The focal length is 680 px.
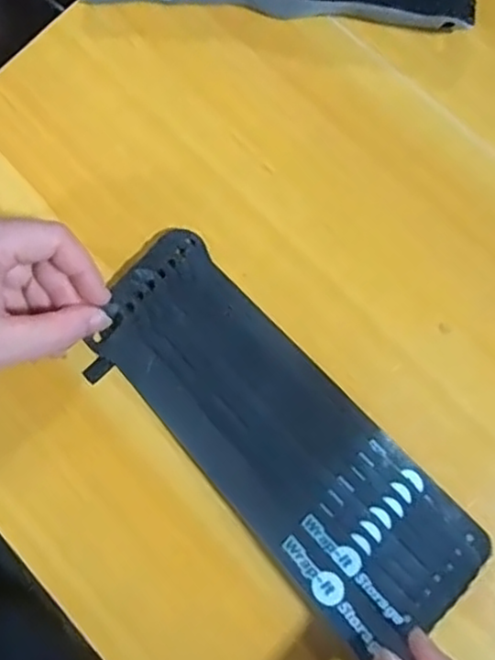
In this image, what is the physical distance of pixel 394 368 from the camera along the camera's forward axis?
1.113 ft

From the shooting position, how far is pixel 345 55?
359 mm

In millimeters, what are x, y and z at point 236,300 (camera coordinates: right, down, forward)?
(-6, -15, 341)

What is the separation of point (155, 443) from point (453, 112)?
0.23 meters

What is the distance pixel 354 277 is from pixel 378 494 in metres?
0.10

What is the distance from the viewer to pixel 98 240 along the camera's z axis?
1.109 ft

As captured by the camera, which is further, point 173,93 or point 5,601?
point 173,93

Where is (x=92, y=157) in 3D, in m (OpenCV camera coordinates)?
(-0.082, -0.091, 0.345)

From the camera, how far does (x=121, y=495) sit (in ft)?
1.08

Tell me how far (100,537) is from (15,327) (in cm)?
10.7

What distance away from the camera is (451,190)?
1.145 ft

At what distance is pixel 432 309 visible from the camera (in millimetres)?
343

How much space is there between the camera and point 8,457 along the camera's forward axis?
323mm

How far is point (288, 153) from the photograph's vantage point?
0.35 metres

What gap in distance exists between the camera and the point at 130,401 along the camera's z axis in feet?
1.10

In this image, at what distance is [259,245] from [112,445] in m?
0.12

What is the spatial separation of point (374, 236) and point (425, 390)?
0.08 m

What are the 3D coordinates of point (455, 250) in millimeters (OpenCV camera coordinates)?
(101, -40, 346)

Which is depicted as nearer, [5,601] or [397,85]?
[5,601]

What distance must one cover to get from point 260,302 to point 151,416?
0.08 meters
